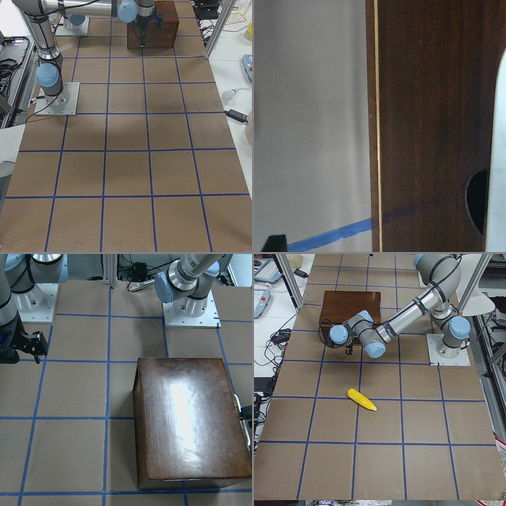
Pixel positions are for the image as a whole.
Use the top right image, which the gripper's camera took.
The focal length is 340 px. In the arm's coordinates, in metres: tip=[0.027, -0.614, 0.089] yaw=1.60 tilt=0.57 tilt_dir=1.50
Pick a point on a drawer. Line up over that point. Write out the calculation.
Drawer: at (433, 88)
Going straight down, the gripper lands at: (309, 183)
Offset right in the image ~ 0.049 m
Offset up in the image ~ 0.068 m
Image right, in the arm's axes = (cos(yaw), sin(yaw)) = (cos(1.60), sin(1.60)) = (-0.029, 1.000)
Image up, in the arm's axes = (-sin(yaw), cos(yaw)) = (-1.000, -0.029)
Move = offset right * image right + offset up * image up = 0.049 * (-0.029, 1.000) + 0.068 * (-1.000, -0.029) = (-0.069, 0.047) m
Goal = tip + move = (0.027, -0.614) + (-0.069, 0.047) = (-0.042, -0.567) m
Length of the move = sqrt((-0.069)**2 + 0.047**2) = 0.083 m
Already lined up (within 0.02 m)? 0.083 >= 0.02, so no
